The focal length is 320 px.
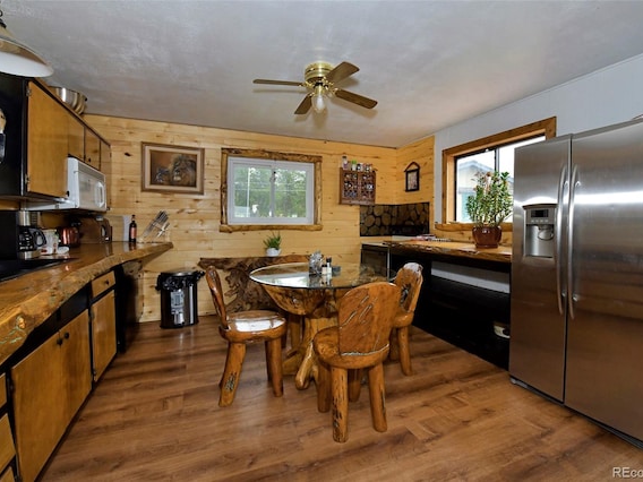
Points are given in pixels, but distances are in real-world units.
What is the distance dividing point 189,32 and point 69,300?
1812 millimetres

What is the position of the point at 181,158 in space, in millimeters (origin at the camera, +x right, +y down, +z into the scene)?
(-1754, -1033, 4068)

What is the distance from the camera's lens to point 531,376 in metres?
2.33

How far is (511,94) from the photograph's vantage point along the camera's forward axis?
10.1 feet

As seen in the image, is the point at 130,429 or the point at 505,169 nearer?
the point at 130,429

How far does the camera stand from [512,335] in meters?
2.48

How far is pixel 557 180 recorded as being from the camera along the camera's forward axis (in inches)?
83.5

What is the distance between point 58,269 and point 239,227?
8.64ft

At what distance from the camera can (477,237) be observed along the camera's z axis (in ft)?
10.5

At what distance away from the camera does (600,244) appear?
189 centimetres

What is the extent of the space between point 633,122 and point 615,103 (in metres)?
0.99

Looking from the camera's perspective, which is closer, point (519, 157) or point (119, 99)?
point (519, 157)

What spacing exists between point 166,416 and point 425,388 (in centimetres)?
179

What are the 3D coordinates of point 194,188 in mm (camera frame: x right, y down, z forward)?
(-1619, -672, 4122)

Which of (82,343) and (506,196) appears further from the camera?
(506,196)

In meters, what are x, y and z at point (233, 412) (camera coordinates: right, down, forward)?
(-0.57, 1.11, 2.10)

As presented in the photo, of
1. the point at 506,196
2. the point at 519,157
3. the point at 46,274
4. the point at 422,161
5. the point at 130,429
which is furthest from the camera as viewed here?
the point at 422,161

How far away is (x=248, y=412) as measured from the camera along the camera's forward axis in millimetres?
2098

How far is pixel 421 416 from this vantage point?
2.05 meters

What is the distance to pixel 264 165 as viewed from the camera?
14.8 ft

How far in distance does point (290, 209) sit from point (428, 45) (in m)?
2.85

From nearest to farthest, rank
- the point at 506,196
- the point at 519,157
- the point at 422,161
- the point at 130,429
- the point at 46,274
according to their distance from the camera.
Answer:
the point at 46,274 → the point at 130,429 → the point at 519,157 → the point at 506,196 → the point at 422,161

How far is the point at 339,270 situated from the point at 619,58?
264 cm
